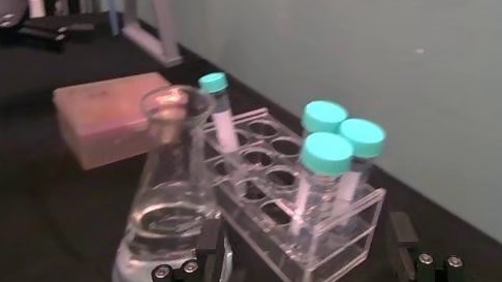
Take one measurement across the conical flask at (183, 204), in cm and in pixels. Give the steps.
Actual size ≈ 5.7 cm
Edges: (136, 196), (218, 210)
Size in the image = √((218 - 136)² + (210 - 196)²) = 83 px
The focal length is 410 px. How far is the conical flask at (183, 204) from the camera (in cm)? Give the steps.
Depth = focal length × actual size / size in the image = 410 × 5.7 / 83 = 28.2 cm
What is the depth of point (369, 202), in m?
0.316
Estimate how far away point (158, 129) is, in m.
0.235
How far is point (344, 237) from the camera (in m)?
0.321
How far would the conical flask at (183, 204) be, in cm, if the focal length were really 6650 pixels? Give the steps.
Depth = focal length × actual size / size in the image = 6650 × 5.7 / 83 = 456.7 cm
